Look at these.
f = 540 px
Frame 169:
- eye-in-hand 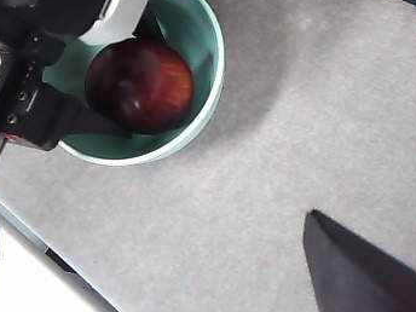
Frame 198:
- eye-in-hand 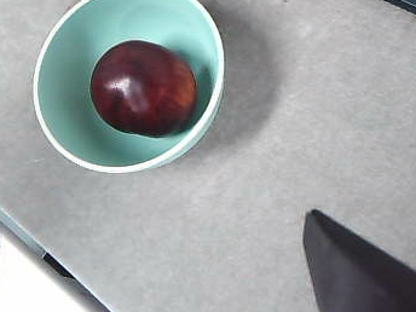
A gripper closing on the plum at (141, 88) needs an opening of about 6.5 cm.
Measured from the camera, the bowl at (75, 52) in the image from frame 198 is 35.7 cm away.
